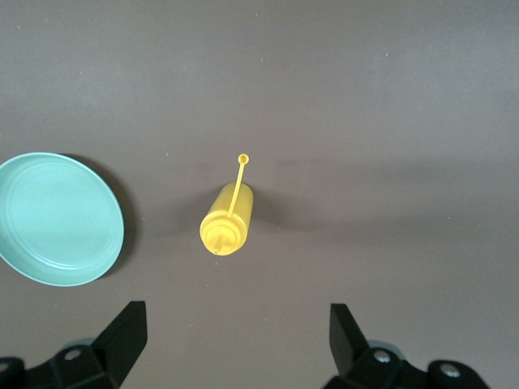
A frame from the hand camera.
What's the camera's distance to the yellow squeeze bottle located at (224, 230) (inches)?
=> Around 11.9 inches.
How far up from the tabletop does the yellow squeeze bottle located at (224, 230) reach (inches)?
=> Around 6.5 inches.
